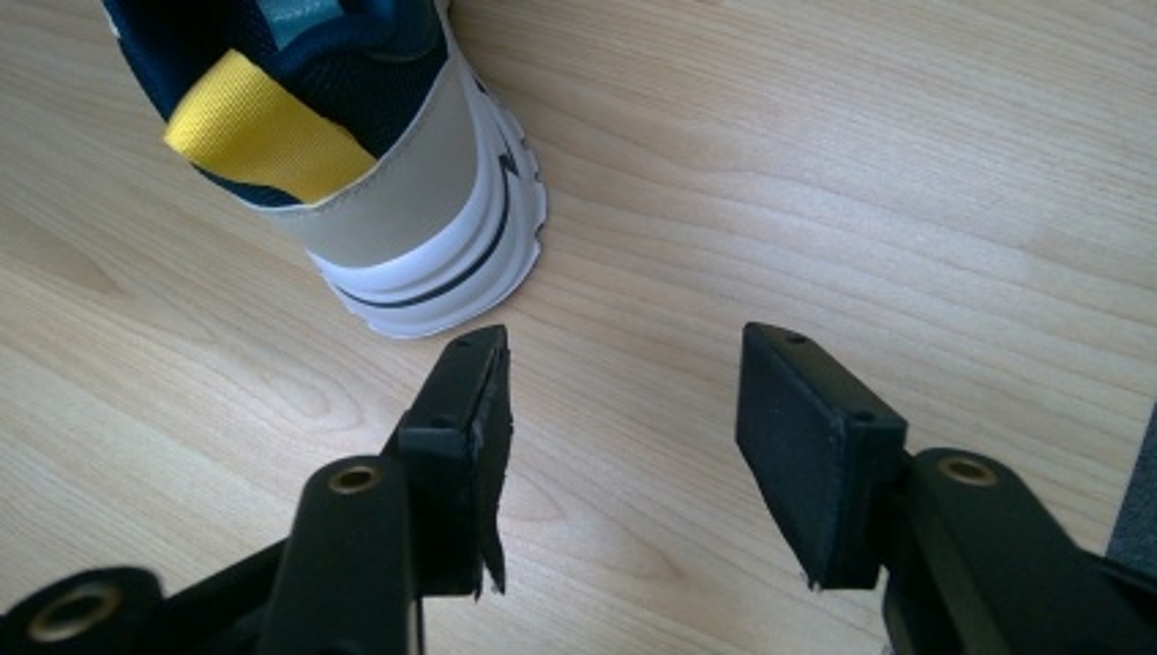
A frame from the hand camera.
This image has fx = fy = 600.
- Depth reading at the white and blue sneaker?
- 12.8 cm
